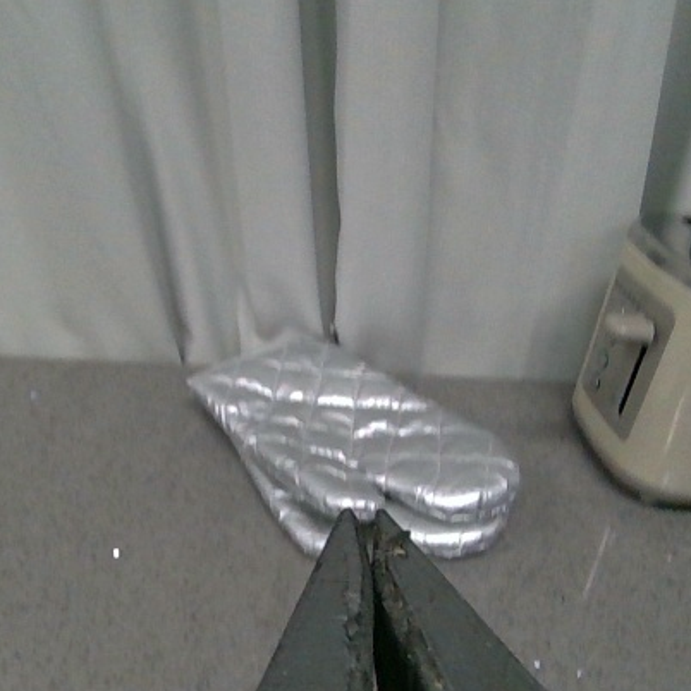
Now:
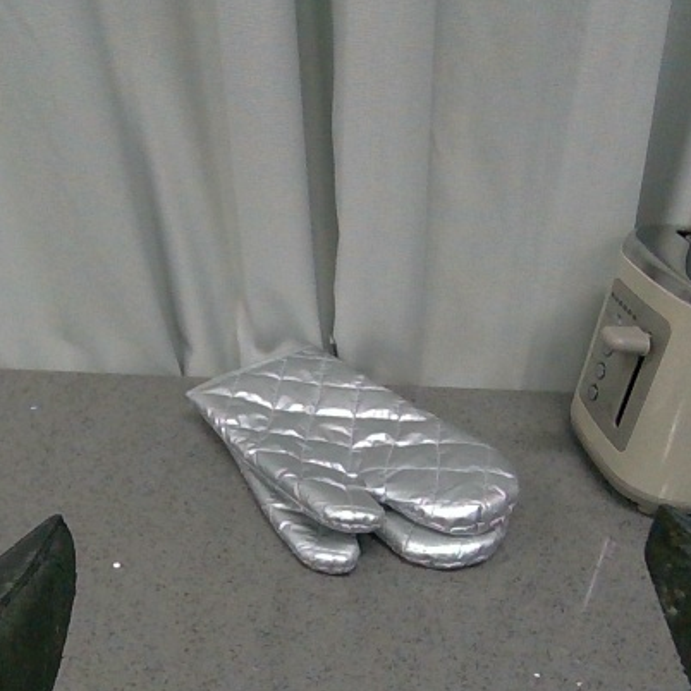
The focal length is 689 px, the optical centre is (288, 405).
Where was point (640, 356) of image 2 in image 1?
[643, 346]
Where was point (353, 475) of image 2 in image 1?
[354, 463]
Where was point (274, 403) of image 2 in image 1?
[274, 390]
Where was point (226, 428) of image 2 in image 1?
[226, 416]
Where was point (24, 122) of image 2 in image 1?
[24, 107]
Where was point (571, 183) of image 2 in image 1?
[575, 170]
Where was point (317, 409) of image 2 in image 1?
[318, 397]
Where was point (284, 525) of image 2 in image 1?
[284, 513]
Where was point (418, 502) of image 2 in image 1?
[419, 491]
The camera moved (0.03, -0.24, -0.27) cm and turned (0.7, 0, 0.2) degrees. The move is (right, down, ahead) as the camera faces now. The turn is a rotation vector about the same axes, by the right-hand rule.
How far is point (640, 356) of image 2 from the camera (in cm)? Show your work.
Match in image 1: (643, 346)
Lens distortion: small
Without the rotation = (643, 346) rotated by (-0.7, 0, -0.2) degrees = (642, 353)
Disparity in y = 353 - 356 = -3 px, too small to triangulate
Estimated depth ~ 49.5 cm
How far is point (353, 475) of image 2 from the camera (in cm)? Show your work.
Match in image 1: (354, 463)
Lens distortion: small
Without the rotation = (354, 463) rotated by (-0.7, 0, -0.2) degrees = (354, 471)
Disparity in y = 471 - 475 = -4 px, too small to triangulate
Estimated depth ~ 51.6 cm
